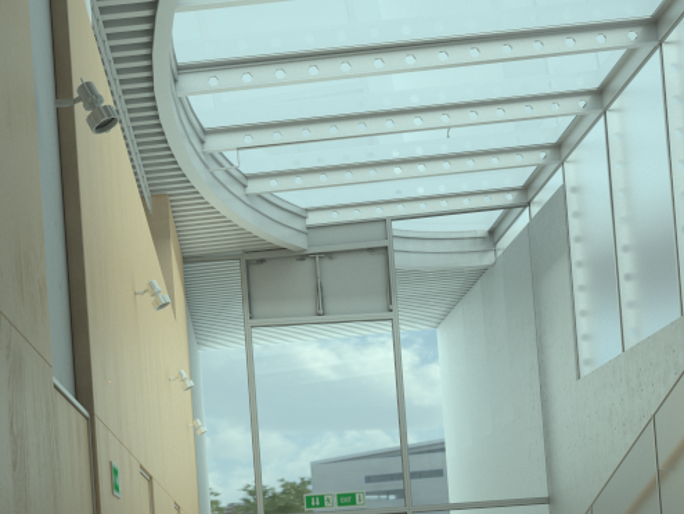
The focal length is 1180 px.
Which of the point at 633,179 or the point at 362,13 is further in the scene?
the point at 633,179

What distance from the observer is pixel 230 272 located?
635 inches

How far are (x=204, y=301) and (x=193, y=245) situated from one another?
85cm

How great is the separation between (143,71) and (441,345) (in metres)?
7.23

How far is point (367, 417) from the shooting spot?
51.6 feet

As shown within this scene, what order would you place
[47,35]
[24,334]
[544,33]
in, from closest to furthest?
[24,334] → [47,35] → [544,33]

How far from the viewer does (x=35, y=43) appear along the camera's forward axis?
187 inches

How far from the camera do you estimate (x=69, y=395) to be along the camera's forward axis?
4.34m

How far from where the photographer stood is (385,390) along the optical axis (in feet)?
52.0

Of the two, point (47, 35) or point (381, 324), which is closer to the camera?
point (47, 35)

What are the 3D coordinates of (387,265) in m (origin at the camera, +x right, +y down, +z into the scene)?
(0.61, 0.14, 16.36)

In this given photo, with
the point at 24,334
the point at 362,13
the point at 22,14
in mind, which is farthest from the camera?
the point at 362,13

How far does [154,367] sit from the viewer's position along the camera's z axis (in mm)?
8729

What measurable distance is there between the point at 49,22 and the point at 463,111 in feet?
27.7

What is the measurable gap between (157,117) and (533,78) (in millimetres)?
4042

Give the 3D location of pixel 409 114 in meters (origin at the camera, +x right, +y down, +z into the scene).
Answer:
(0.71, -1.44, 13.20)

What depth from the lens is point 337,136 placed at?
13.0m

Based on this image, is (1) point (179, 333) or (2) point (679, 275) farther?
(1) point (179, 333)

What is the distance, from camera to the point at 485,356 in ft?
52.7

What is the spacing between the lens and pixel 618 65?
12767 mm

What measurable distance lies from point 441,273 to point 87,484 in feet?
39.1

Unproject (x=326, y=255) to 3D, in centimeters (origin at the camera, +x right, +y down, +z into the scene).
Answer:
(-22, 2, 1633)

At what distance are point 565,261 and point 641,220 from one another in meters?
2.64
